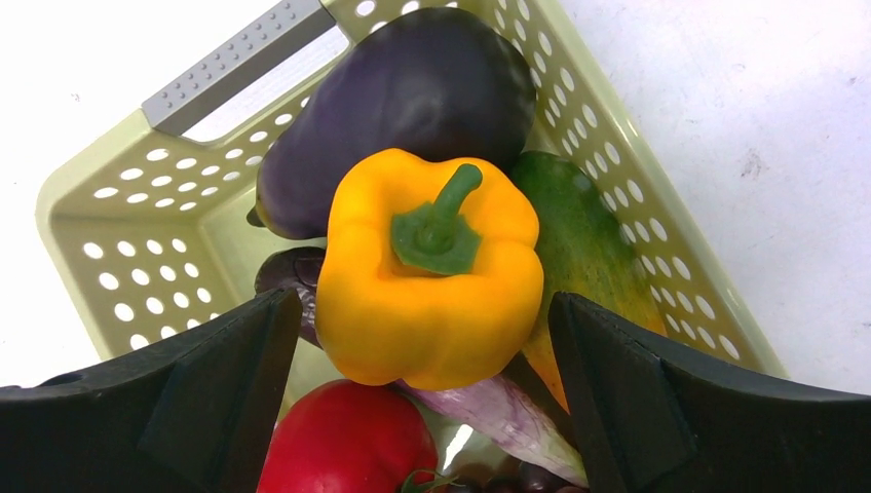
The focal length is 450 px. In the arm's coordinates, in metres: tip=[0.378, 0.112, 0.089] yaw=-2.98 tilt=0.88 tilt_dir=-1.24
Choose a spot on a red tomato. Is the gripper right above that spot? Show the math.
Red tomato: pixel (352, 444)
Going straight down, the gripper lands at: (423, 300)
Error right in the image ≈ -0.029 m
Error up in the image ≈ -0.056 m
Image right, in the arm's axes = (cos(yaw), sin(yaw)) = (cos(-2.98), sin(-2.98)) = (-0.987, -0.161)
Image up, in the arm's axes = (-sin(yaw), cos(yaw)) = (0.161, -0.987)
Move = error right × image right + error up × image up = -0.029 × (-0.987, -0.161) + (-0.056) × (0.161, -0.987) = (0.020, 0.060) m
New position = tip + move = (0.378, 0.112) + (0.020, 0.060) = (0.398, 0.172) m
Distance to move = √(0.020² + 0.060²) = 0.063 m
Lined up (within 0.02 m)? 0.063 ≥ 0.02, so no
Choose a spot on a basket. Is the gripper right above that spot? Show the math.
Basket: pixel (158, 252)
Going straight down, the gripper lands at: (423, 300)
Error right in the image ≈ -0.143 m
Error up in the image ≈ 0.014 m
Image right, in the arm's axes = (cos(yaw), sin(yaw)) = (cos(-2.98), sin(-2.98)) = (-0.987, -0.161)
Image up, in the arm's axes = (-sin(yaw), cos(yaw)) = (0.161, -0.987)
Move = error right × image right + error up × image up = -0.143 × (-0.987, -0.161) + 0.014 × (0.161, -0.987) = (0.143, 0.009) m
New position = tip + move = (0.378, 0.112) + (0.143, 0.009) = (0.521, 0.121) m
Distance to move = √(0.143² + 0.009²) = 0.143 m
Lined up (within 0.02 m)? 0.143 ≥ 0.02, so no
